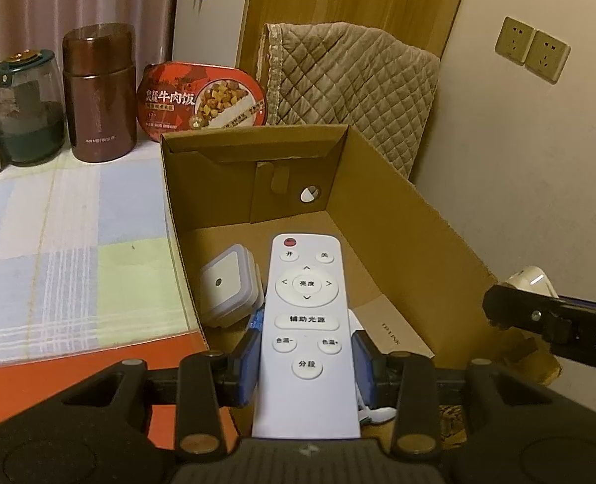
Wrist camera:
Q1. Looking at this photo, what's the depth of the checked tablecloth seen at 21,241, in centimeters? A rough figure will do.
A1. 36

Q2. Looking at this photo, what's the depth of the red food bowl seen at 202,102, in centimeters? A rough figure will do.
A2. 52

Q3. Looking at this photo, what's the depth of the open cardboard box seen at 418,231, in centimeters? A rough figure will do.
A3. 33

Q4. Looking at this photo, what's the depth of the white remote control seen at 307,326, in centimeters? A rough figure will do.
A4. 15

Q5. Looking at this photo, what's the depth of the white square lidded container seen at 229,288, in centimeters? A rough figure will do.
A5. 32

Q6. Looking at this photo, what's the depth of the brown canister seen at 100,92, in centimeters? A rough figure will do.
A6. 43

